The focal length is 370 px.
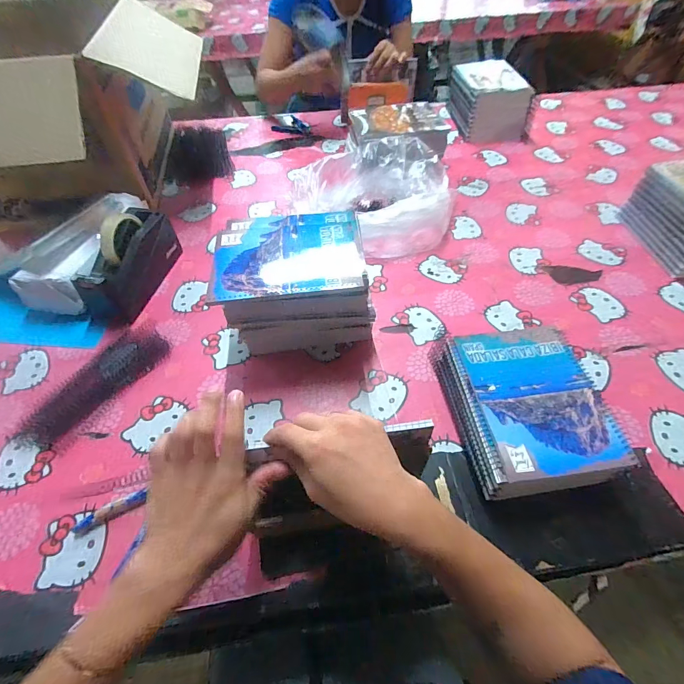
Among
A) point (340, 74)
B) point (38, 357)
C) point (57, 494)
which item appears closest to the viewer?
point (57, 494)

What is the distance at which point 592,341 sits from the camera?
59.7 cm

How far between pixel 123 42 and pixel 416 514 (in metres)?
0.915

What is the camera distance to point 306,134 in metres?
1.073

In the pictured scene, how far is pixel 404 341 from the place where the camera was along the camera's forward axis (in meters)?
0.599

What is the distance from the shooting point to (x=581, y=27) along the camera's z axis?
2006mm

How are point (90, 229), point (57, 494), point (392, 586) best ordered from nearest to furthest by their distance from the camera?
point (57, 494) → point (392, 586) → point (90, 229)

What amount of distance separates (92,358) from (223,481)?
0.418 metres

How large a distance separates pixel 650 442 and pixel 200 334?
67.9 cm

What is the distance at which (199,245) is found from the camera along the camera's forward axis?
765 millimetres

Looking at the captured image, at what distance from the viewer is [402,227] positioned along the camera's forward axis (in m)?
0.695

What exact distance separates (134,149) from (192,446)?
0.736m

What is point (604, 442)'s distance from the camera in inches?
16.37

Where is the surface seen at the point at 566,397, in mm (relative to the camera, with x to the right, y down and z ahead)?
(275, 69, 450)

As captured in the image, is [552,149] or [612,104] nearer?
[552,149]

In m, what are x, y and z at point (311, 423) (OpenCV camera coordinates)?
(-0.027, 0.070, 0.316)

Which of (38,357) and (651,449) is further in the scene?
(38,357)

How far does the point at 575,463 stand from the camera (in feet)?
1.320

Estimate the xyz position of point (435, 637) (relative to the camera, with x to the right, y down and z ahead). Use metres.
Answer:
(0.125, 0.396, 0.492)

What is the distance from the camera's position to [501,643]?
293 millimetres

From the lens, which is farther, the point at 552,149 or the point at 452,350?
the point at 552,149

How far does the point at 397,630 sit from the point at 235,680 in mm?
218

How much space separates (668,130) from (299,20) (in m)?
1.045
